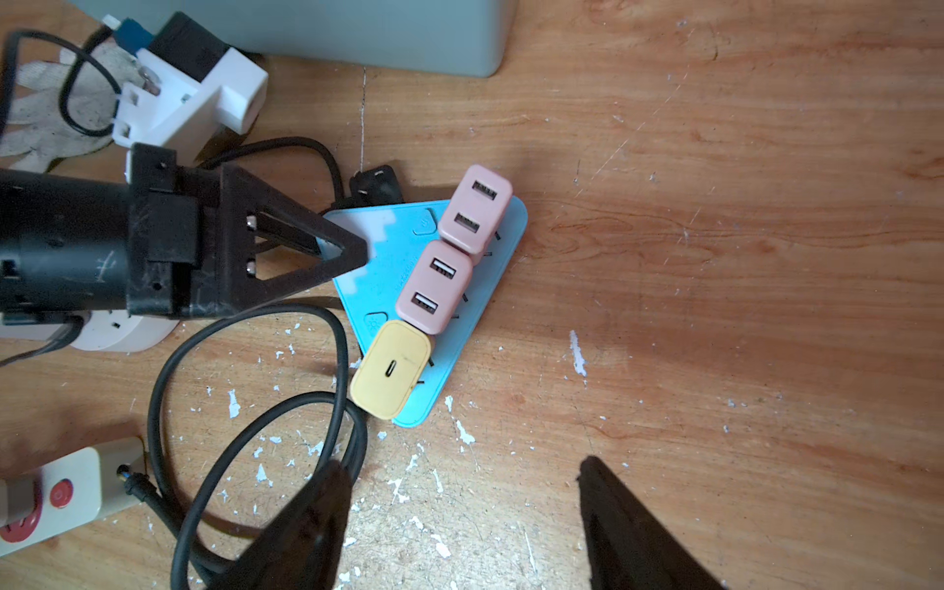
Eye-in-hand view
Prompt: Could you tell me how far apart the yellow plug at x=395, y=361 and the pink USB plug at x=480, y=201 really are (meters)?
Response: approximately 0.084m

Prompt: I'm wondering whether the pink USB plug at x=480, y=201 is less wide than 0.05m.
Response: yes

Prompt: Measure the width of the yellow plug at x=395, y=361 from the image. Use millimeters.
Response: approximately 28mm

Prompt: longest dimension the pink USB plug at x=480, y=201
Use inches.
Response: approximately 1.6in

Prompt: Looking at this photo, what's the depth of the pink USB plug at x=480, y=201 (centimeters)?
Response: approximately 16.5cm

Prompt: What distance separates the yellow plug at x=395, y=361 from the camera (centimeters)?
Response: approximately 16.0cm

